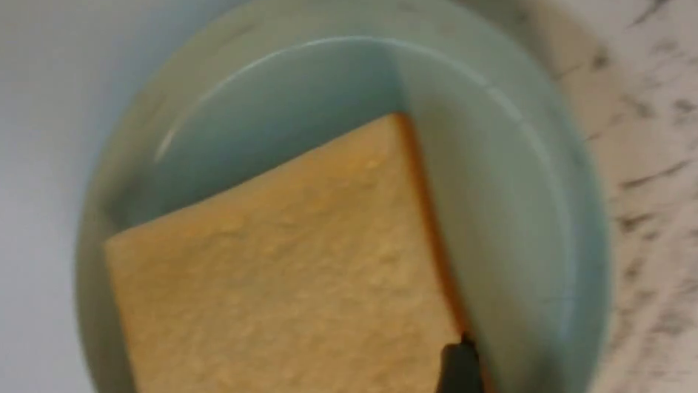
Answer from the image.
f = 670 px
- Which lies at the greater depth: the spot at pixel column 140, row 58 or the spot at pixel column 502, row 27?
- the spot at pixel column 140, row 58
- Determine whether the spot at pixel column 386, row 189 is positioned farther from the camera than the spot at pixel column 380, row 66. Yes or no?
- no
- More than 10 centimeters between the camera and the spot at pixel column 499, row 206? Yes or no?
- yes
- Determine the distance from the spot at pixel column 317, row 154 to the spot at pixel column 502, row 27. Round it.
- 7 centimeters
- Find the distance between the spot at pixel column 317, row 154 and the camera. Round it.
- 20 centimeters
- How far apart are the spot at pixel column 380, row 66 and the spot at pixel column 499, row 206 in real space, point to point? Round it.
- 6 centimeters
